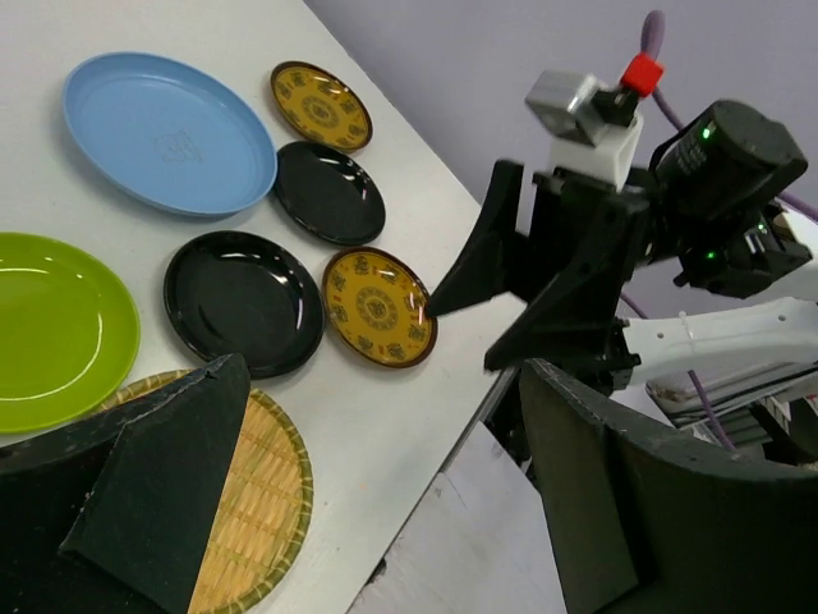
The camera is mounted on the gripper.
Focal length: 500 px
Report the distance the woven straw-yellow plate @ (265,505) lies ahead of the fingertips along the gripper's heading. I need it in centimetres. 4.5
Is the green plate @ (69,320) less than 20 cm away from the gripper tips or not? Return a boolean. false
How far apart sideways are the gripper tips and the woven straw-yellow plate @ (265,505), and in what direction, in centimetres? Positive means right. -9.8
